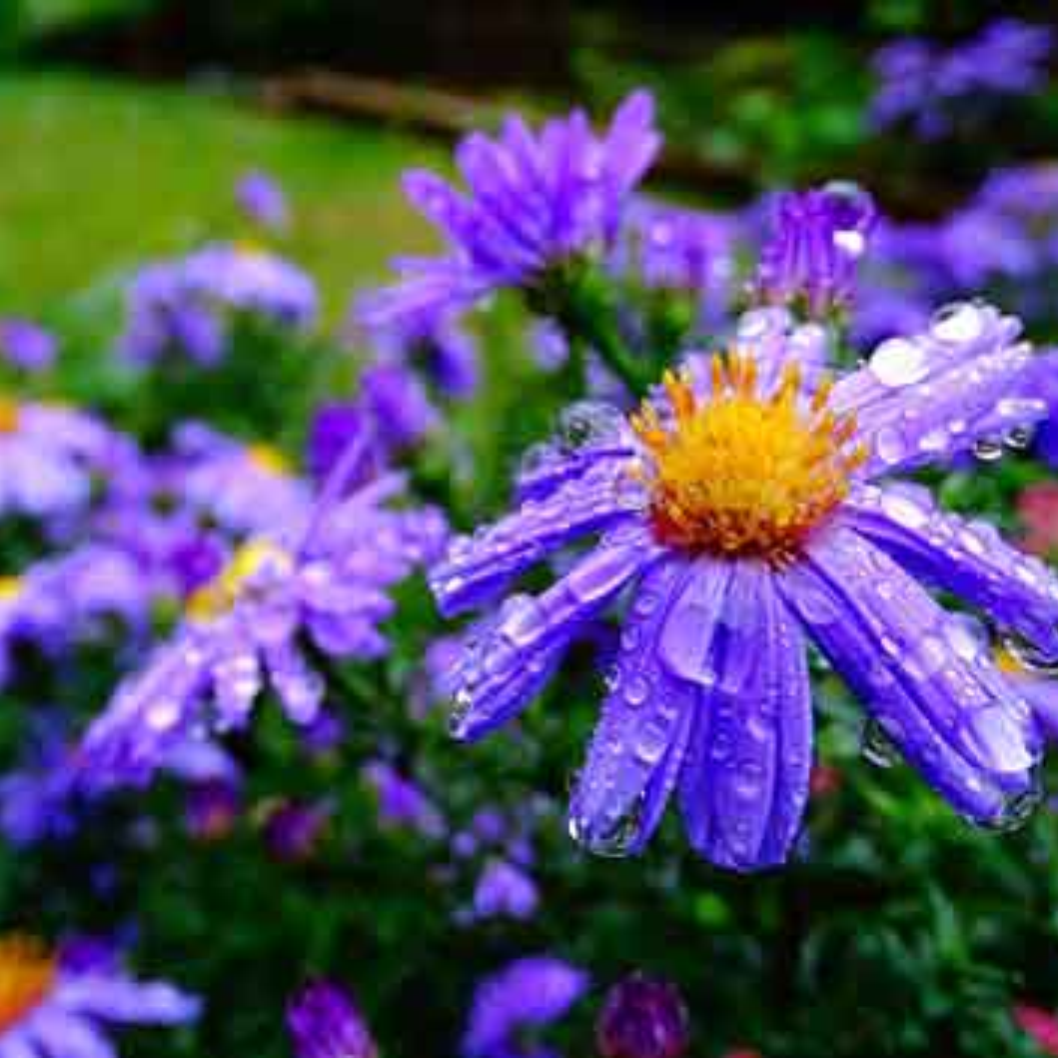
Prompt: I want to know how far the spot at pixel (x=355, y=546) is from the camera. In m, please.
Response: 0.175 metres.

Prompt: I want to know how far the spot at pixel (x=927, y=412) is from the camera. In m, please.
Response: 0.143 metres.

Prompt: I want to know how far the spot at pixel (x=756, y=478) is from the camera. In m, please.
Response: 0.140 metres.

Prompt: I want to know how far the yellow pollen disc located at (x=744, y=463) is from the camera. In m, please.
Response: 0.141 metres.

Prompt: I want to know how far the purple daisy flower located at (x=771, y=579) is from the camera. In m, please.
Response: 0.139 metres.

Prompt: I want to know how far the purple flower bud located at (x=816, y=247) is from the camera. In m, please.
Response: 0.157 metres.

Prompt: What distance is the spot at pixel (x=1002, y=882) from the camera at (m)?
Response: 0.180 metres.

